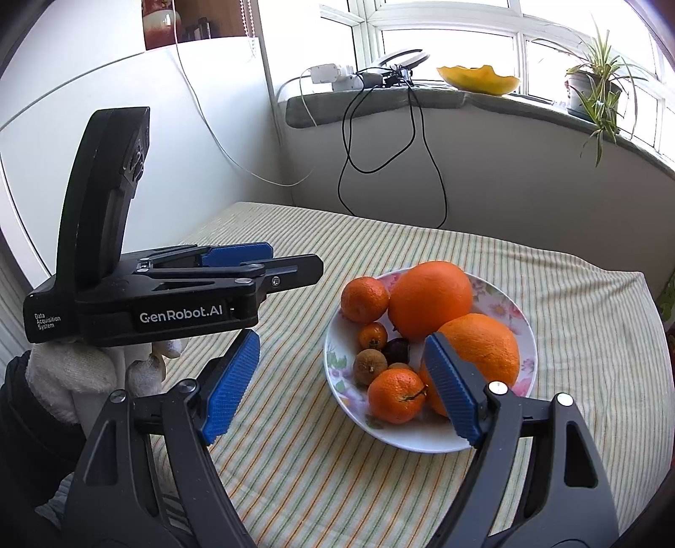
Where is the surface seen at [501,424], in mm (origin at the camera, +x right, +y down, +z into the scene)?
(46, 44, 52)

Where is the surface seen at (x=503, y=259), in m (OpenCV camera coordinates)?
(0.214, -0.009, 0.290)

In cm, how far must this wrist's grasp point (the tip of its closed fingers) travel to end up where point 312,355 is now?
11.4

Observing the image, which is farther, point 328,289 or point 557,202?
point 557,202

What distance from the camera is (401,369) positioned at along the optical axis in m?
0.154

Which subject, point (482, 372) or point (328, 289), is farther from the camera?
point (328, 289)

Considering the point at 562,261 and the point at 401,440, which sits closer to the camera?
the point at 401,440

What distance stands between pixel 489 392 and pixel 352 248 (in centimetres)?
29.0

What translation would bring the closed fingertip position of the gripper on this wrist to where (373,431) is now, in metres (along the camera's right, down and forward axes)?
(0.021, 0.068, 0.011)

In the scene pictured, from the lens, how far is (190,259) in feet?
0.537

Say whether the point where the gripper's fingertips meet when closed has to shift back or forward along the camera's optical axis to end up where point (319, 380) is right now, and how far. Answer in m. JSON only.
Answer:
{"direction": "forward", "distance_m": 0.078}

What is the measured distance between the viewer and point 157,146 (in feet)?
1.150

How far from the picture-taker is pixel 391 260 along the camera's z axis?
1.049 ft

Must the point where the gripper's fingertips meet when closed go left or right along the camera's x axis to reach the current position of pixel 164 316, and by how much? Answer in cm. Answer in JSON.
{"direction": "left", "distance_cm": 6.7}

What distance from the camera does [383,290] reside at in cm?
20.7

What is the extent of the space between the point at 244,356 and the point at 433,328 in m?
0.143

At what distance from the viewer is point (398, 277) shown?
0.256 metres

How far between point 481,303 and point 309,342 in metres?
0.171

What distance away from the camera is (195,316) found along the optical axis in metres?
0.088

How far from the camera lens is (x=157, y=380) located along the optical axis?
11.2 centimetres

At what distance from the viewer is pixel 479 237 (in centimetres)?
33.0

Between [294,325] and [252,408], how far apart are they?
0.099m

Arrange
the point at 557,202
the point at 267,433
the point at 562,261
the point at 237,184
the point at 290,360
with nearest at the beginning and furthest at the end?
the point at 267,433, the point at 290,360, the point at 562,261, the point at 557,202, the point at 237,184

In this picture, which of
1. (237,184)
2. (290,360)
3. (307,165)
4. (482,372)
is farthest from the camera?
(307,165)

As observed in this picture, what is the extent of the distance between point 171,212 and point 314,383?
0.426 meters

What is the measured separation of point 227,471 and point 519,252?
410 millimetres

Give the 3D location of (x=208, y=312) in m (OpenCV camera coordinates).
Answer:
(-0.051, 0.018, 0.091)
